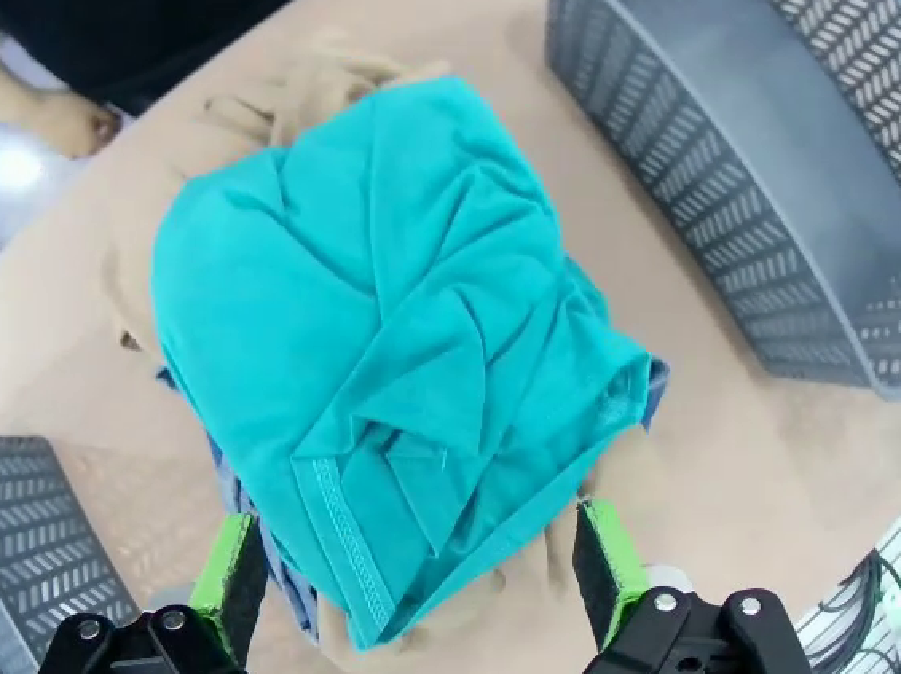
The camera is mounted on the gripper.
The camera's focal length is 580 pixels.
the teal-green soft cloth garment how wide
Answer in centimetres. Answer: Approx. 15.9 centimetres.
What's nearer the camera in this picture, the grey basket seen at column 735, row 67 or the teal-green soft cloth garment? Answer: The teal-green soft cloth garment.
